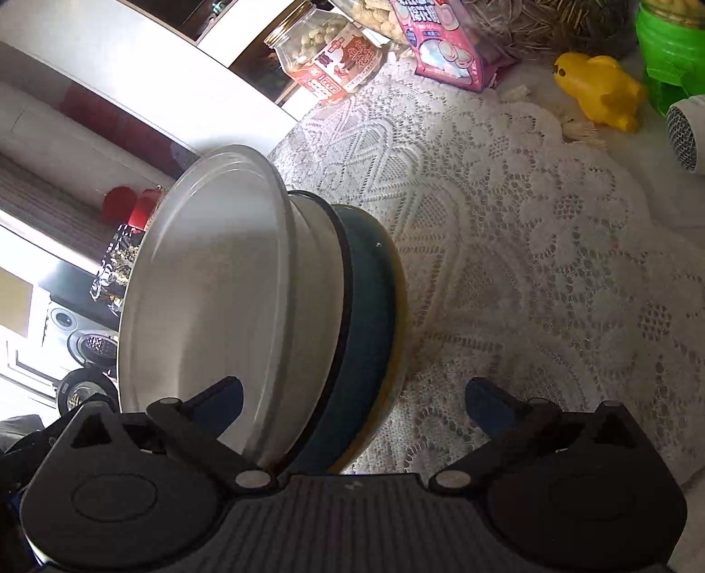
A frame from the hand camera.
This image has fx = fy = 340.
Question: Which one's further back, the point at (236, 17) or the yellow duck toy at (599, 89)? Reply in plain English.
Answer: Comparing how far the point at (236, 17) and the yellow duck toy at (599, 89) are from the camera, the farther is the point at (236, 17).

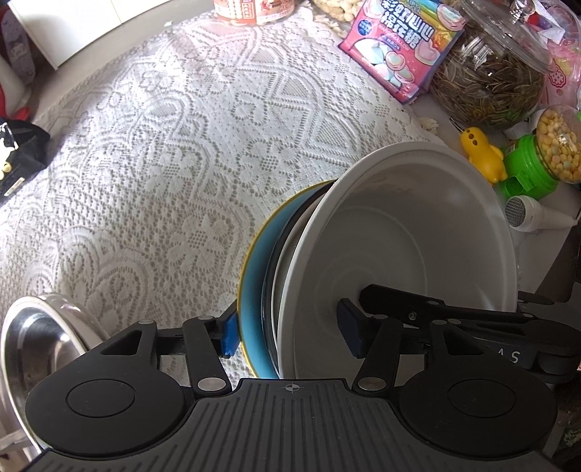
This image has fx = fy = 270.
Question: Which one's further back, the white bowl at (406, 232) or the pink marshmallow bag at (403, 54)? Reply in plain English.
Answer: Comparing how far the white bowl at (406, 232) and the pink marshmallow bag at (403, 54) are from the camera, the farther is the pink marshmallow bag.

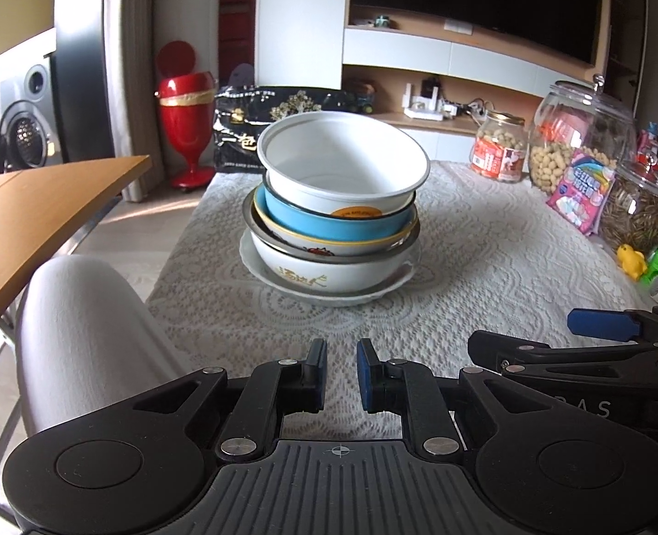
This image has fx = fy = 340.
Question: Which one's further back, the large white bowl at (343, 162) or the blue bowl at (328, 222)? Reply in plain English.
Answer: Comparing how far the large white bowl at (343, 162) and the blue bowl at (328, 222) are from the camera, the farther is the large white bowl.

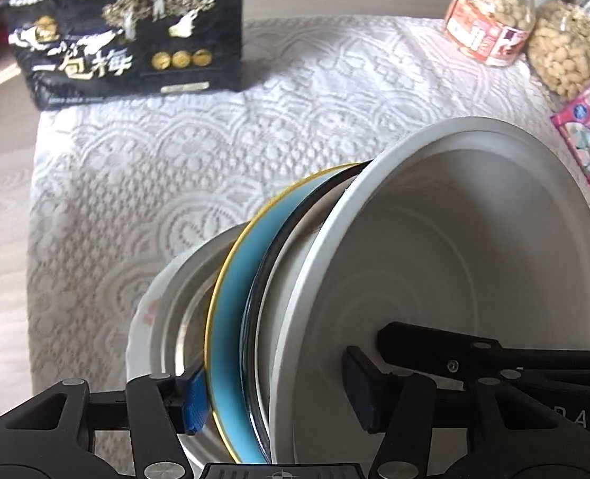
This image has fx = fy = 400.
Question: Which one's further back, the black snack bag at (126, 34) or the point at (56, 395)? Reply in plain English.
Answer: Comparing how far the black snack bag at (126, 34) and the point at (56, 395) are from the camera, the farther is the black snack bag at (126, 34).

